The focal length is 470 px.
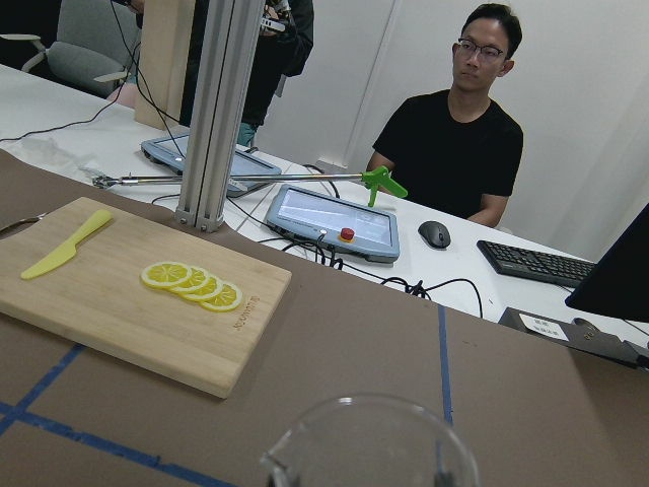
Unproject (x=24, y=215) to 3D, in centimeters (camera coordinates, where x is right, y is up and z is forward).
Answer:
(-40.9, 3.6, 63.6)

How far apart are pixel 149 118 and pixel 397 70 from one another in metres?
1.470

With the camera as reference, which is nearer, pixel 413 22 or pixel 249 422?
pixel 249 422

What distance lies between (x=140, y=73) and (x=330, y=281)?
0.930 m

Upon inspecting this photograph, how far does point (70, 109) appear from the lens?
4.221 ft

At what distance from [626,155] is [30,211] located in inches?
98.63

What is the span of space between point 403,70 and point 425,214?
1.322 meters

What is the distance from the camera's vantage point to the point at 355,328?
62.7 centimetres

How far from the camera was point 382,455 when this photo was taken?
0.463 m

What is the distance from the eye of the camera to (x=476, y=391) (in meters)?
0.586

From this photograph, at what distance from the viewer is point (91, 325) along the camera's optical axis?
48.2cm

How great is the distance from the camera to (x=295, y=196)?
1.131m

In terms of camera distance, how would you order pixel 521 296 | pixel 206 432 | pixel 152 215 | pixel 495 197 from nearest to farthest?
pixel 206 432 → pixel 152 215 → pixel 521 296 → pixel 495 197

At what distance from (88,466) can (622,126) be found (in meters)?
2.678

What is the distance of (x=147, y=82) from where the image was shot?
1288mm

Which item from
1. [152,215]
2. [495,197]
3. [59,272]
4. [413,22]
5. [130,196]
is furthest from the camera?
[413,22]

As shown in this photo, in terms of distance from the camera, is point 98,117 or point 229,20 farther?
point 98,117

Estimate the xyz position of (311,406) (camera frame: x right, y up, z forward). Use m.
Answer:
(-0.015, -0.173, 0.492)

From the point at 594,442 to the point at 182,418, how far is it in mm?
483

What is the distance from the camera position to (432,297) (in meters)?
0.955

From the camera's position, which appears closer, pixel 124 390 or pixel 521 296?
pixel 124 390

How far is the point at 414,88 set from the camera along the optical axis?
2421 mm

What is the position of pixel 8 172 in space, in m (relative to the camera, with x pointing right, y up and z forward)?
(-0.487, 0.106, 0.718)
